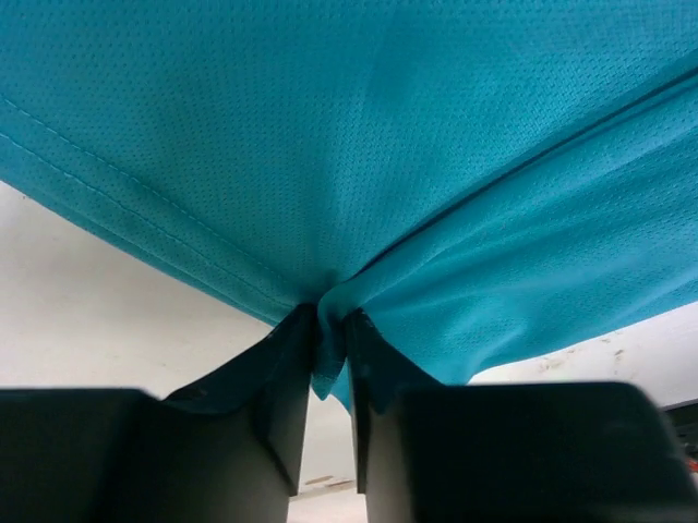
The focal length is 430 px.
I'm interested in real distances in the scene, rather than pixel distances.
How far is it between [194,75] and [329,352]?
0.09 metres

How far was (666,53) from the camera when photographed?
0.09m

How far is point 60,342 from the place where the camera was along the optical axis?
6.55 inches

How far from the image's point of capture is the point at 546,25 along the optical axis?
0.09 meters

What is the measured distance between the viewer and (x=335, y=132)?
0.334ft

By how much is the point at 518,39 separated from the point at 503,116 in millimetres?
17

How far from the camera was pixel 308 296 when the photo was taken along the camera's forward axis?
0.14m

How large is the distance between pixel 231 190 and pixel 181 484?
0.269ft

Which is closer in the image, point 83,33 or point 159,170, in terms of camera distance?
point 83,33

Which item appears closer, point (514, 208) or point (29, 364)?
point (514, 208)

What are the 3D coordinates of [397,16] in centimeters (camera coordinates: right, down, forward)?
(1.1, -5.0, 8.4)

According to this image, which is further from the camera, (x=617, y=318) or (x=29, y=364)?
(x=29, y=364)

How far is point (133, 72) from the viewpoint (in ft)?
0.30

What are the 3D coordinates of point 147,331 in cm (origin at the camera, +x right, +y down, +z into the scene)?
(-7.3, 2.4, 16.2)

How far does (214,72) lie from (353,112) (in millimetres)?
32

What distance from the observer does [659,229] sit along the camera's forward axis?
121mm

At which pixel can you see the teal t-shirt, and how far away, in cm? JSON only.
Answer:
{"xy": [360, 143], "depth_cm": 10.4}

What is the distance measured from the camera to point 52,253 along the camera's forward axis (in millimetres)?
128
